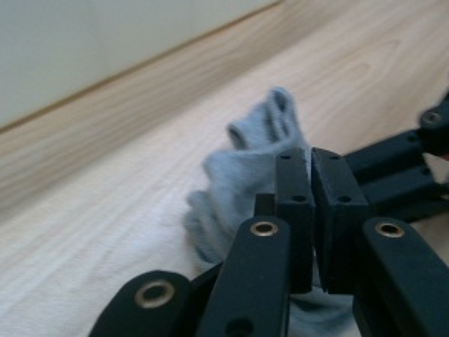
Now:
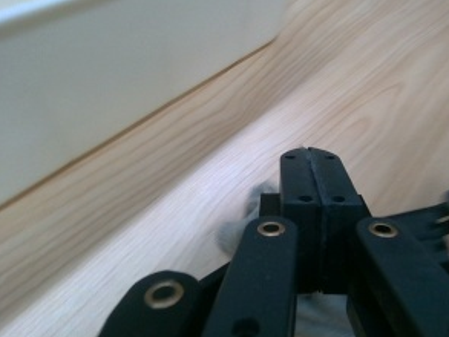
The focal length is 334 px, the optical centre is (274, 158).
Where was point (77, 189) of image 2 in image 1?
[113, 100]
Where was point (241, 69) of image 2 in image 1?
[254, 20]
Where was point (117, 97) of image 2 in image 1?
[150, 21]
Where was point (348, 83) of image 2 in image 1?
[350, 37]
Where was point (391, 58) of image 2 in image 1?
[389, 20]
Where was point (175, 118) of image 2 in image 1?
[196, 54]
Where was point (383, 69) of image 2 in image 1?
[382, 28]
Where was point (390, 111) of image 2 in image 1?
[387, 60]
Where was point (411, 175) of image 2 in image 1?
[405, 109]
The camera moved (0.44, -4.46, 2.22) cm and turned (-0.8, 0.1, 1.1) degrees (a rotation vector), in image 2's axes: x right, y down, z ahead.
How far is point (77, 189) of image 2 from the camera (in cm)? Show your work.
Same point in image 1: (113, 100)
Lens distortion: small
Without the rotation = (113, 100) rotated by (0.8, -0.1, -1.1) degrees = (111, 98)
Parallax in y = 98 - 189 = -91 px
Pixels from centre = 98 - 158 = -60 px
Depth = (focal length * move down - pixels from centre * move ahead) / parallax = (334 * (-4.46) - (-60) * 2.22) / (-91) = (-1489.64 - (-133.2)) / (-91) = -1356.44 / (-91) = 14.9 cm
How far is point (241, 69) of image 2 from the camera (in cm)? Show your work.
Same point in image 1: (254, 20)
Lens distortion: small
Without the rotation = (254, 20) rotated by (0.8, -0.1, -1.1) degrees = (251, 15)
Parallax in y = 15 - 69 = -54 px
Pixels from centre = 15 - 158 = -143 px
Depth = (focal length * move down - pixels from centre * move ahead) / parallax = (334 * (-4.46) - (-143) * 2.22) / (-54) = (-1489.64 - (-317.46)) / (-54) = -1172.18 / (-54) = 21.7 cm
